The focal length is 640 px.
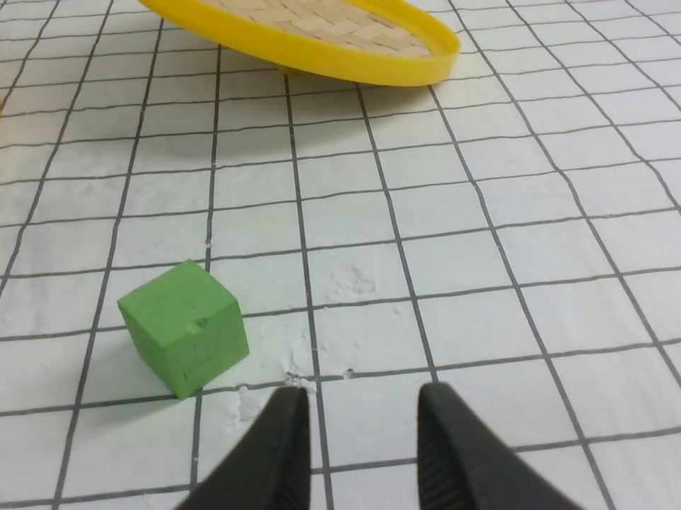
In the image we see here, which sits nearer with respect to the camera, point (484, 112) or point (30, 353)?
point (30, 353)

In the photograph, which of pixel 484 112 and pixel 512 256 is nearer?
pixel 512 256

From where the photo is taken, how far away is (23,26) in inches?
21.09

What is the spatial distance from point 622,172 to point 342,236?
0.161m

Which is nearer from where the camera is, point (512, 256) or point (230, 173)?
point (512, 256)

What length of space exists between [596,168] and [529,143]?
0.042m

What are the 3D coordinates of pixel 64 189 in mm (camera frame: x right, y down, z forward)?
(-155, -37, 362)

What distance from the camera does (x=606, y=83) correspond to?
431 millimetres

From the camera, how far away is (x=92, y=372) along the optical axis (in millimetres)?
266

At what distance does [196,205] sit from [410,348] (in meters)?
0.148

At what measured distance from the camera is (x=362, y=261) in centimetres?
31.1

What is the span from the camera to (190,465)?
9.15 inches

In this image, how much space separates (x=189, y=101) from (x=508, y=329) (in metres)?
0.270

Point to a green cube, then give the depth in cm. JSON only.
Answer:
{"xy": [182, 326], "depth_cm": 23.8}

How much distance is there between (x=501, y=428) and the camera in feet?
0.786

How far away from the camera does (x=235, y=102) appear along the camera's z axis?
0.431 m

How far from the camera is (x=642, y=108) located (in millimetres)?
407

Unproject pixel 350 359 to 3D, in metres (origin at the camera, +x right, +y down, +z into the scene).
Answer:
(0.004, 0.044, 0.266)
